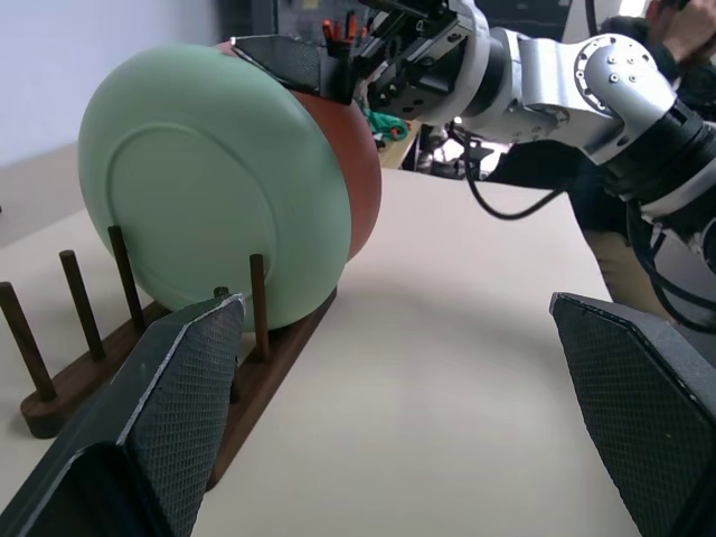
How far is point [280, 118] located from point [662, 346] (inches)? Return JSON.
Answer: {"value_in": 8.2}
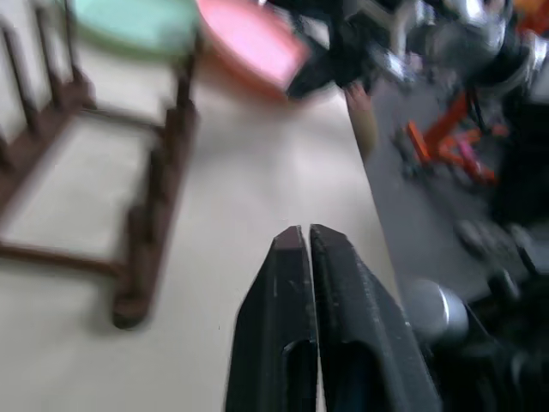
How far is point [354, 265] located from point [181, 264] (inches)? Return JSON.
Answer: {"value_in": 6.8}
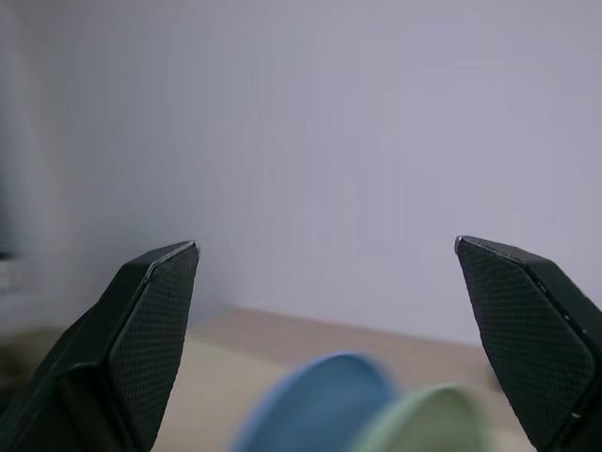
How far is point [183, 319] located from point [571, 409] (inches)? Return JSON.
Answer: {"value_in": 3.1}
